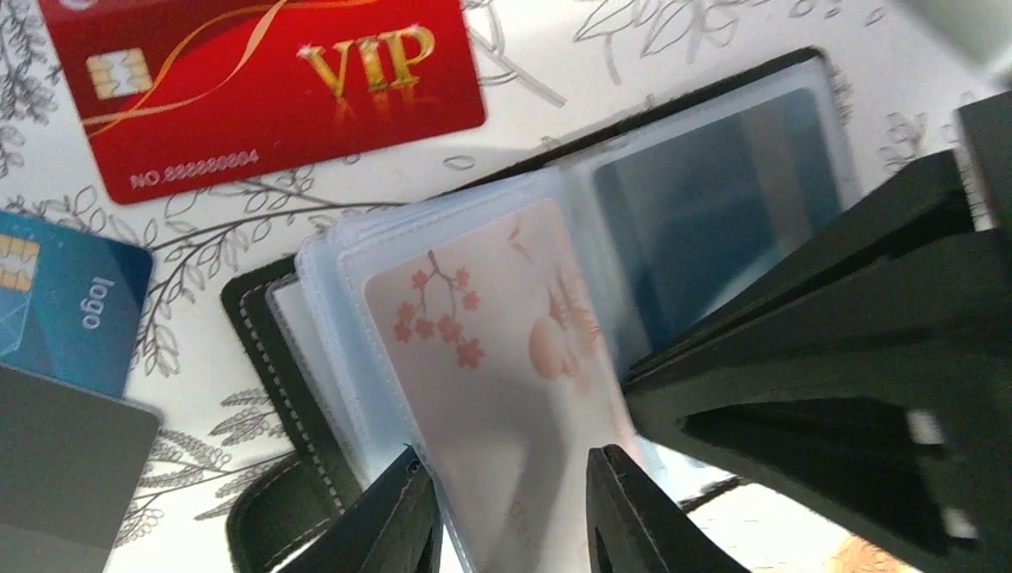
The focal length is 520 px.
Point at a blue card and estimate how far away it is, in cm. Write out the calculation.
Location: (75, 275)
Opposite edges: (42, 375), (79, 231)
Apparent size = sqrt((79 - 42)**2 + (375 - 231)**2) = 149 px
True size ~ 3.3 cm
Depth = focal length * true size / apparent size = 520 * 3.3 / 149 = 11.5 cm
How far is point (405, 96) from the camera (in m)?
0.12
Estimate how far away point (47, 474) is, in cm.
11.6
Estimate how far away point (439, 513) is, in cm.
9.1
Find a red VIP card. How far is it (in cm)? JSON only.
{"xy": [229, 90], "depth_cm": 11.2}
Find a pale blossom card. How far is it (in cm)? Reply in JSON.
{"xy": [479, 307], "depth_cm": 9.8}
